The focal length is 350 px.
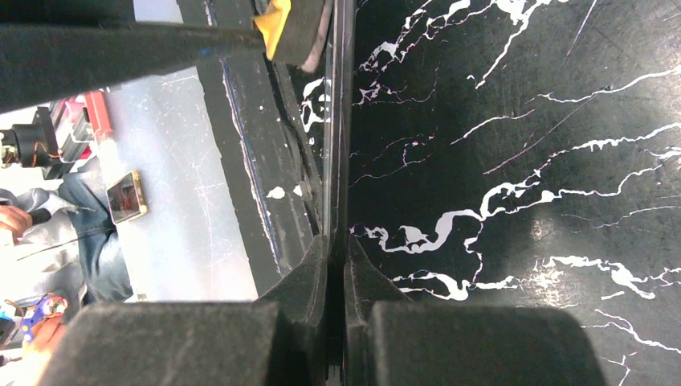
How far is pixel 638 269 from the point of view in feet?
0.600

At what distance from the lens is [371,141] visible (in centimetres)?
28.0

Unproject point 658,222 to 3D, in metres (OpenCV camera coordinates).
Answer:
(0.161, 0.013, 0.175)

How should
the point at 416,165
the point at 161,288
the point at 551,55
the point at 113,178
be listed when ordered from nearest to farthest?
the point at 551,55
the point at 416,165
the point at 161,288
the point at 113,178

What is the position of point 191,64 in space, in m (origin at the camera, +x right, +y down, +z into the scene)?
(-0.052, -0.046, 0.121)

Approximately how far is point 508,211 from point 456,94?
0.273ft

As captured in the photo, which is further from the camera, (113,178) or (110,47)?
(113,178)

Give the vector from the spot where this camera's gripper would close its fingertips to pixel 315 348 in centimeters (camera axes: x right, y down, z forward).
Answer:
(-0.2, 0.5, -9.5)

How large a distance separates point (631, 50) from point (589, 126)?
3.9 cm

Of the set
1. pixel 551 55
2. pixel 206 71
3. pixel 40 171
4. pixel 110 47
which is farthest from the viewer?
pixel 40 171

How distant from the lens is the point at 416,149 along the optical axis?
256mm

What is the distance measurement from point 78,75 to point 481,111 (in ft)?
0.679

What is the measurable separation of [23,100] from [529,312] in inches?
4.74

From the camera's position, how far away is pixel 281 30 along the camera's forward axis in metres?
0.114

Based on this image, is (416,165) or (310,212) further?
(310,212)

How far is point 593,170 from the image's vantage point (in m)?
0.189

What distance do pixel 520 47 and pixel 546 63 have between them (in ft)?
0.058

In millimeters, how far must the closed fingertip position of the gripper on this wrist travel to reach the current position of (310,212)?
197

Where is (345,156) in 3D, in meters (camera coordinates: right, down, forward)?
(0.001, -0.012, 0.100)

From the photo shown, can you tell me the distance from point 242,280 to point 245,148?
16.7 cm

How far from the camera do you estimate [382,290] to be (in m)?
0.086

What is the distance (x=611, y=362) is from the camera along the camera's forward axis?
0.647ft

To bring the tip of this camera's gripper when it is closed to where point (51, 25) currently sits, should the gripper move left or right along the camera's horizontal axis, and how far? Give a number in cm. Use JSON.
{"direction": "left", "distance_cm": 8.0}

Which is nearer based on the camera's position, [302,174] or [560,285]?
[560,285]

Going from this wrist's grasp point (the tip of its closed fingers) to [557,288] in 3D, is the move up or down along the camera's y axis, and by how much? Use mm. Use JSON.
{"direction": "down", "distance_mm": 37}

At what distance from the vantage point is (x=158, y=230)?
0.588 m

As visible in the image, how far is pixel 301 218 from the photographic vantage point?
35.3 centimetres
